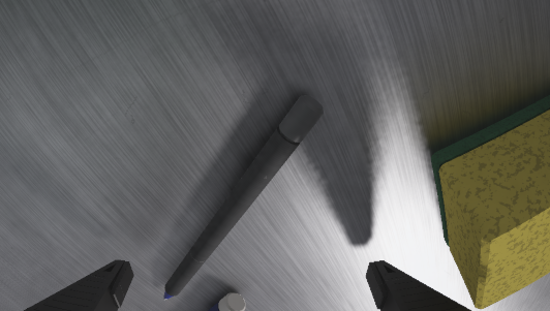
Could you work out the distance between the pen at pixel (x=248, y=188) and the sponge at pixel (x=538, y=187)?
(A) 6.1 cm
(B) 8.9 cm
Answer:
(B)
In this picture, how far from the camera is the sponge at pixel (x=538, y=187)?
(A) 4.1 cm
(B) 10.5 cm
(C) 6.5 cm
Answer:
(C)
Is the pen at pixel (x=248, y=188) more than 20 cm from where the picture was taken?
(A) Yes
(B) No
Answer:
(B)
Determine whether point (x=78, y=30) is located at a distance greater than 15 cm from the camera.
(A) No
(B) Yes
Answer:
(A)
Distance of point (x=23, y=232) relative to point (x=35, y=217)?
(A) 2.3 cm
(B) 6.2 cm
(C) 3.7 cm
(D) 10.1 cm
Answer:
(A)
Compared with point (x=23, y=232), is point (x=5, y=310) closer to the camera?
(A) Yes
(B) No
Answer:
(B)
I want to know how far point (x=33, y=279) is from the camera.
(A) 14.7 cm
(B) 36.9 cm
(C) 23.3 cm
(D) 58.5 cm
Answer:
(A)
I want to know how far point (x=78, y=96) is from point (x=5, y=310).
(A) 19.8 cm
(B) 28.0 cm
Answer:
(B)
